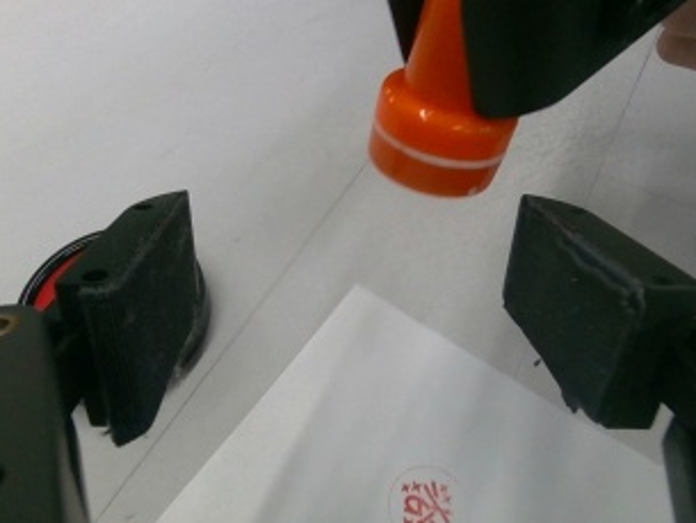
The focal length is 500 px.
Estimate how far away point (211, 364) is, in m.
0.176
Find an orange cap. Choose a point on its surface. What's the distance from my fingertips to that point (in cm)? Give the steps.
Where the fingertips would meet: pixel (341, 252), depth ≈ 10.8 cm
Orange cap: pixel (439, 145), depth ≈ 8.7 cm
Forward = object depth − fingertip depth = 8.7 − 10.8 = -2.1 cm
Right of the fingertips ≈ 1.6 cm
Down from the fingertips ≈ -1.8 cm
Total distance = √(forward² + right² + down²) = √((-2.1)² + 1.6² + (-1.8)²) = 3.2 cm
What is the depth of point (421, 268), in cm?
19.5
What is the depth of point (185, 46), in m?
0.284
